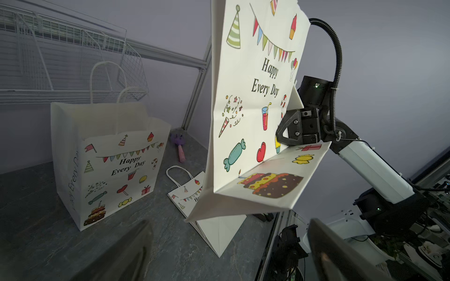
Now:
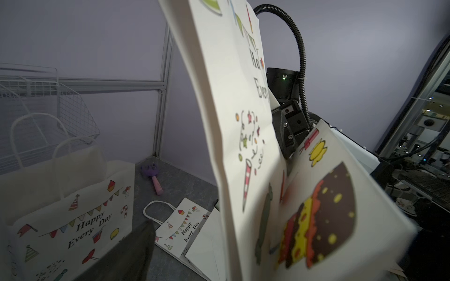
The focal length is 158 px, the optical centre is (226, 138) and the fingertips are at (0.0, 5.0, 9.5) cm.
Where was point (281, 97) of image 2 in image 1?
[312, 102]
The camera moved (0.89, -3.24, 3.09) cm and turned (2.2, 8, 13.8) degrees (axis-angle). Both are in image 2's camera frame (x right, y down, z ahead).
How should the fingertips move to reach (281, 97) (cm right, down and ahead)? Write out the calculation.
Match in image 1: (312, 102)
Lens distortion: small
Without the rotation = (312, 102) rotated by (-2.2, -8, -13.8) degrees = (275, 95)
Disparity in x = 275 - 281 = -6 px, too small to triangulate
Depth by eye ≈ 28.8 cm
Right of the camera ≈ 10.0 cm
Down from the camera ≈ -7.0 cm
Offset = (right, down, depth) - fingertips = (10.0, -7.0, 28.8) - (0.0, 5.0, 9.5) = (10.0, -12.0, 19.3) cm
Between the fingers? no
